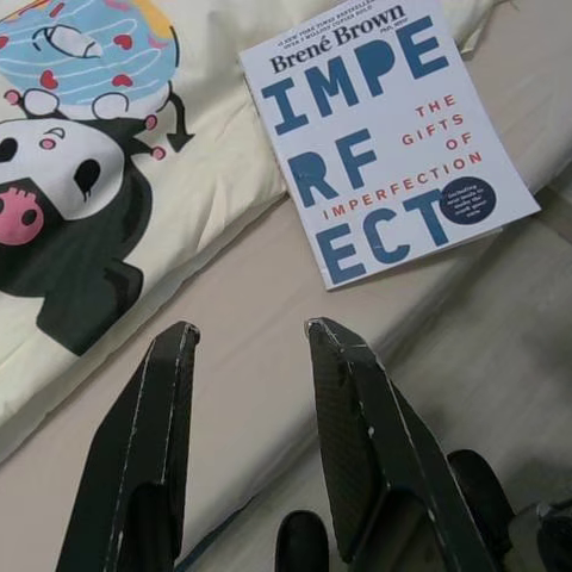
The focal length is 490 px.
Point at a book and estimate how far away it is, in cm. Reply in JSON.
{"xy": [399, 173], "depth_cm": 33.4}
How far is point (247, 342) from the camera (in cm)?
33.1
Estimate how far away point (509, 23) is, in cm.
43.3
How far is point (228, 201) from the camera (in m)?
0.327
